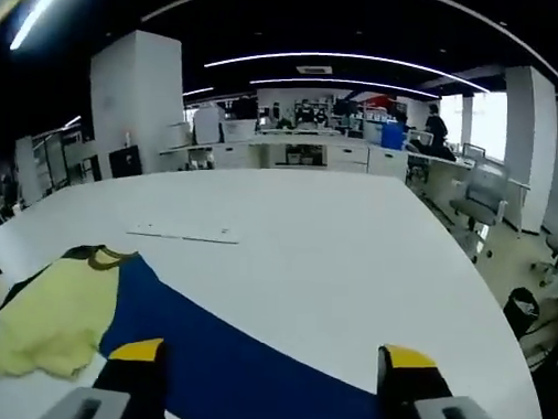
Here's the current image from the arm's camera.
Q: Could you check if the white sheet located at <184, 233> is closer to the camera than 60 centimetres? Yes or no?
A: yes
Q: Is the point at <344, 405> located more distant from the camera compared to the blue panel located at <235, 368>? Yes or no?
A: no
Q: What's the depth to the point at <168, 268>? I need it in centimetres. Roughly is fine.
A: Roughly 33 centimetres.
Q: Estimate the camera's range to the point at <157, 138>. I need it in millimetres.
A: Looks like 2557 millimetres.
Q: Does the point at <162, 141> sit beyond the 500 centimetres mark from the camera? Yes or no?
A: no
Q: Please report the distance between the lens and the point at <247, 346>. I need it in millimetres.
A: Estimated at 199 millimetres.
